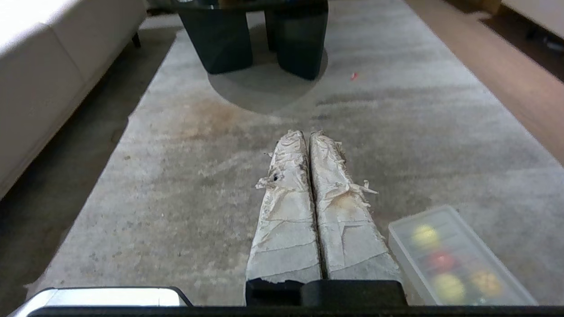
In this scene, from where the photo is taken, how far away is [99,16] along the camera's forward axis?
124.7cm

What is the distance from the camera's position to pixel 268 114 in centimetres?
119.0

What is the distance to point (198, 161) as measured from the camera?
1.032 meters

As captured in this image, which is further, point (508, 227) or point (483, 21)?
point (483, 21)

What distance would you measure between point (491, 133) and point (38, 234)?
1.516m

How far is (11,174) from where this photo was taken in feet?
2.716

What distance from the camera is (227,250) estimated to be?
78.5 cm

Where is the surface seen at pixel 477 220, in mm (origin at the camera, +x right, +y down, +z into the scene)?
(535, 171, 790)

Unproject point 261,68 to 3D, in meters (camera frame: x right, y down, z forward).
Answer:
(-0.103, -0.453, 1.465)

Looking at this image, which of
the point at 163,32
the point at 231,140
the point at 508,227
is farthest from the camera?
the point at 163,32

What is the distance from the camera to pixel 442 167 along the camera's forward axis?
3.034 feet

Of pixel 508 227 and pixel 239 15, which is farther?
pixel 239 15

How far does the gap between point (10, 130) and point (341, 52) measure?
1378mm

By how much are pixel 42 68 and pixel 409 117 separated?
1.290 m

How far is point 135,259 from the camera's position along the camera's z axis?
789 mm

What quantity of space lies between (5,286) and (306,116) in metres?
1.045

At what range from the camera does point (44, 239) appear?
85.5 centimetres

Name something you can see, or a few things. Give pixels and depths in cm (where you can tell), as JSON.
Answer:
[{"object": "yellowish die", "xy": [486, 281], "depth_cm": 63.0}, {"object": "clear box", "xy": [399, 248]}, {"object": "yellow-green tennis ball", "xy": [424, 235], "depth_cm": 70.9}, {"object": "red die", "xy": [443, 261], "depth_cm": 66.6}]
